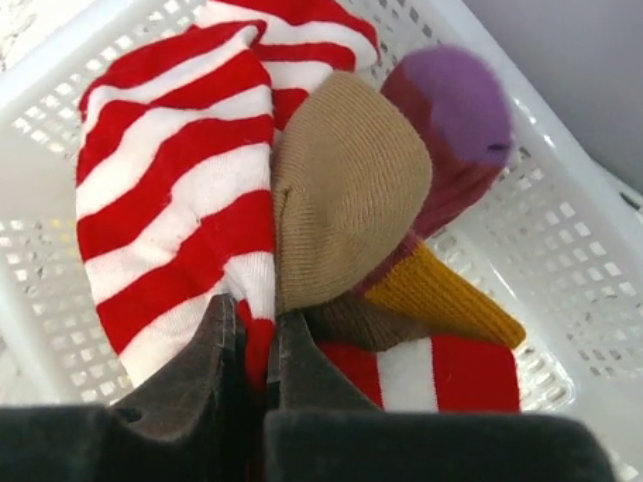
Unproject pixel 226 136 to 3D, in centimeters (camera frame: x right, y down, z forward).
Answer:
(-2.4, -2.7, 13.9)

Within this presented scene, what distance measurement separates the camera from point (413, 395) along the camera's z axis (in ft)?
0.435

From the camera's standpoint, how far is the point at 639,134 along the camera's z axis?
311mm

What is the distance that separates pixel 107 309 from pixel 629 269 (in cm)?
20.9

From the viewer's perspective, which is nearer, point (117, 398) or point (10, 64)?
point (117, 398)

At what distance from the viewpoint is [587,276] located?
0.880ft

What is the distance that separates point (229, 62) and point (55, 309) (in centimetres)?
19.2

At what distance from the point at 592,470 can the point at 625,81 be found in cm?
30.1

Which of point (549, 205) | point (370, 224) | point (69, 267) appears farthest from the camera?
point (69, 267)

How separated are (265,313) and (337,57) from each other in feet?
0.273

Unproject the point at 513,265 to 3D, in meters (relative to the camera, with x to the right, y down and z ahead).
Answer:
(0.109, 0.014, 0.321)

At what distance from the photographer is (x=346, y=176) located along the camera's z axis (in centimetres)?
13.1

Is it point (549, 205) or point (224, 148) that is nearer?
point (224, 148)

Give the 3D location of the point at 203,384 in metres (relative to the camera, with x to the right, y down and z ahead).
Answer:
(-0.019, 0.023, 0.086)

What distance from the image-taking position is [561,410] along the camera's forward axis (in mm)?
323

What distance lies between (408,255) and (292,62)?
6.6 centimetres

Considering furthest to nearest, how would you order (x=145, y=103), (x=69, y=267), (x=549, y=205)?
(x=69, y=267) > (x=549, y=205) > (x=145, y=103)

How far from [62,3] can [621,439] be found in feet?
1.477

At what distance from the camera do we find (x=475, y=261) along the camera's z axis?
0.336 meters

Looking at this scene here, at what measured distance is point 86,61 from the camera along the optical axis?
276 mm

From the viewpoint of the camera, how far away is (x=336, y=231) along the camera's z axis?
129 millimetres

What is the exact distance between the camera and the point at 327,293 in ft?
0.426
